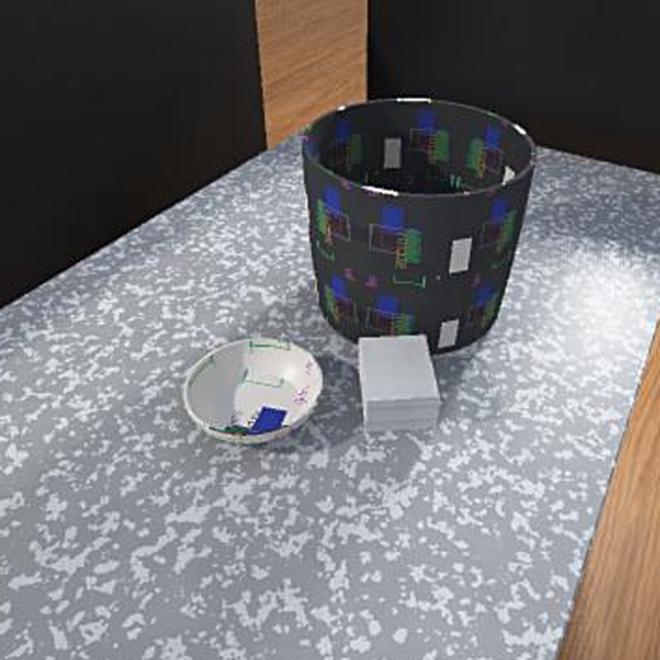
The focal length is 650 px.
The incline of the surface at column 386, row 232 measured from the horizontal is 89°.
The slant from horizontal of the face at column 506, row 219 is 88°.
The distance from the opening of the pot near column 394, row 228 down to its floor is 16.3 cm.
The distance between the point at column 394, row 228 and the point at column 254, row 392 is 18.0 cm.
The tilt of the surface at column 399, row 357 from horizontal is 0°.
